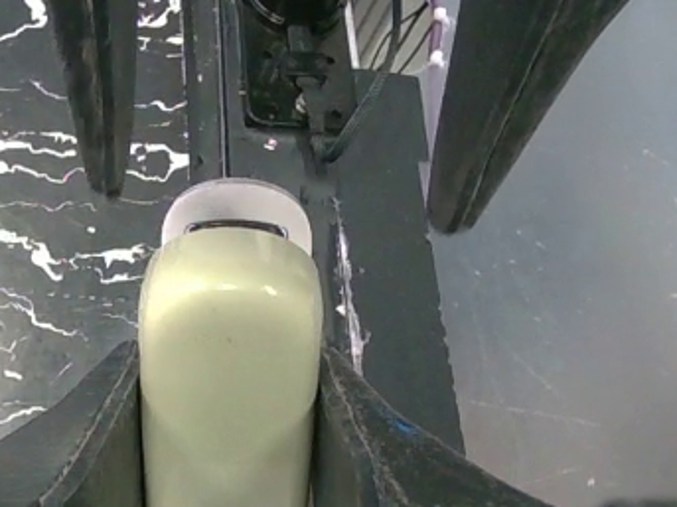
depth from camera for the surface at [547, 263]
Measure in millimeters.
About 484 mm.

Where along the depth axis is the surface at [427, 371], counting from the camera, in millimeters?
About 427 mm.

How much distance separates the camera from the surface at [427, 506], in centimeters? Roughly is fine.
About 7 cm.

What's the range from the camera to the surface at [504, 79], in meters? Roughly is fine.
About 0.11 m.

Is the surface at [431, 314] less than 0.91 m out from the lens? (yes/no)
Yes.

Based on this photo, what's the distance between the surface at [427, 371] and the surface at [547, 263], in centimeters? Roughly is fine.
About 11 cm.

